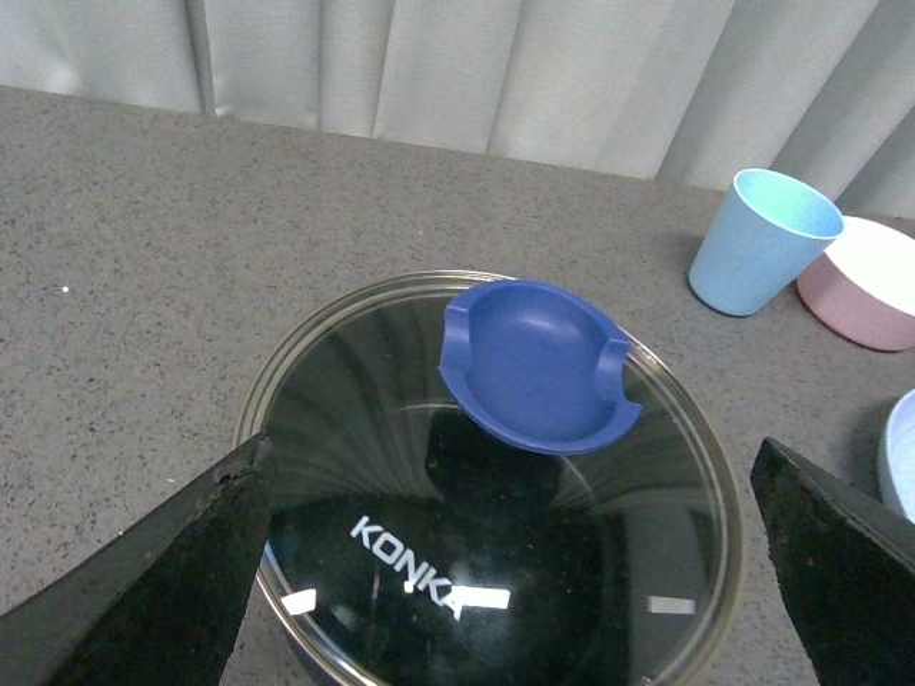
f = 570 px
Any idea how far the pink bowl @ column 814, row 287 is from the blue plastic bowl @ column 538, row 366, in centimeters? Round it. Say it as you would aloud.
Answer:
thirty-seven centimetres
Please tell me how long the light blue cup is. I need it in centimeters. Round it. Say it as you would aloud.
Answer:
ten centimetres
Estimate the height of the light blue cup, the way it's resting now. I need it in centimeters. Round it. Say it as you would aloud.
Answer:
eight centimetres
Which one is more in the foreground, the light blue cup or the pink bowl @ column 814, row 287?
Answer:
the light blue cup
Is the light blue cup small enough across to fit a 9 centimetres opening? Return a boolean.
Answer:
true
